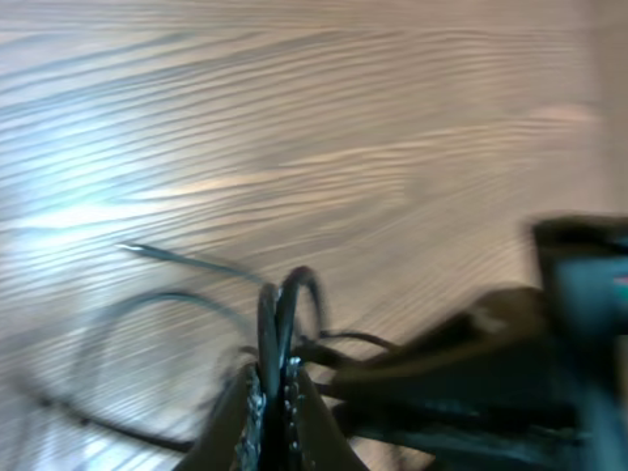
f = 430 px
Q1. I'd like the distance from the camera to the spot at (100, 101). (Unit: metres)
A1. about 0.296 metres

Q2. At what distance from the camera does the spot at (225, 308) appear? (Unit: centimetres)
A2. about 35.3 centimetres

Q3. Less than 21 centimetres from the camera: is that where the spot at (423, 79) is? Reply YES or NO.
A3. NO

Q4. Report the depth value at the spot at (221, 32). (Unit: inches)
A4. about 14.1 inches

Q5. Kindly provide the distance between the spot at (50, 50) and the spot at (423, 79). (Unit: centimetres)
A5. about 39.7 centimetres

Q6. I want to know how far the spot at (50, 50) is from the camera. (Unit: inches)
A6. about 10.9 inches

